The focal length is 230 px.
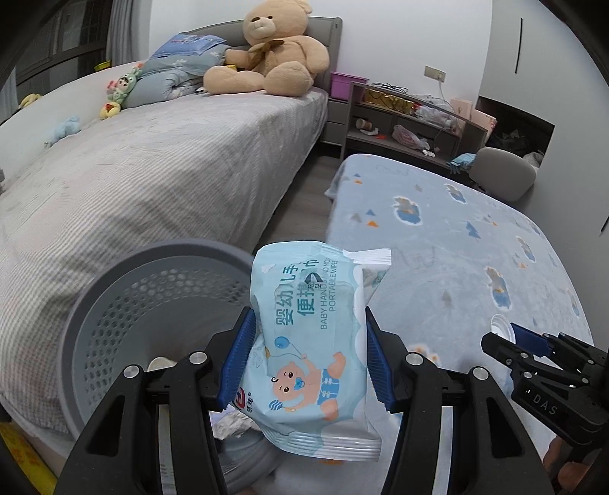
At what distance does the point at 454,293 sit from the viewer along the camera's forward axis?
25.8 cm

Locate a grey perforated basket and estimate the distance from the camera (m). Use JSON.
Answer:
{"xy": [114, 305], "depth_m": 0.214}

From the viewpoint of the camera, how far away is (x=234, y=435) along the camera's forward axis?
0.243 m

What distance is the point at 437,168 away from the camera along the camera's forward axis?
1.118 meters

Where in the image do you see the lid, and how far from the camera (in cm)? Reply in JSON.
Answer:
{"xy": [501, 326], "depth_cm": 22.5}

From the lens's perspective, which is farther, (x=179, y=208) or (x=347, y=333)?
(x=179, y=208)

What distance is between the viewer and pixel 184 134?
394mm

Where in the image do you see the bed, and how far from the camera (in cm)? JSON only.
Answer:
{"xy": [152, 160], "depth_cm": 30.6}

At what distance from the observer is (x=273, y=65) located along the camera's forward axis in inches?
40.21

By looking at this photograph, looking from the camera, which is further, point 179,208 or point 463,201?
point 463,201

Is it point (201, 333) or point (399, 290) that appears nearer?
point (399, 290)

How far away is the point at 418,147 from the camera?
43.71 inches

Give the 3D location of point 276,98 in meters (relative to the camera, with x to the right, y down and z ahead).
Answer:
(-0.123, -0.676, 0.809)

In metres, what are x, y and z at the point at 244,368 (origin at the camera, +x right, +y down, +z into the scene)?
(-0.026, 0.046, 0.090)

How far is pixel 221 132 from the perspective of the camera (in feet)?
1.419

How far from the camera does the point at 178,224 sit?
13.60 inches

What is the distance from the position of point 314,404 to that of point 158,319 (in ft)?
0.969

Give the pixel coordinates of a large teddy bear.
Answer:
[270, 50]

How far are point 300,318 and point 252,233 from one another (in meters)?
0.623

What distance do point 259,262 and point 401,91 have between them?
1.827 metres

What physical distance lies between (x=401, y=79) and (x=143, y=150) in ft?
5.833
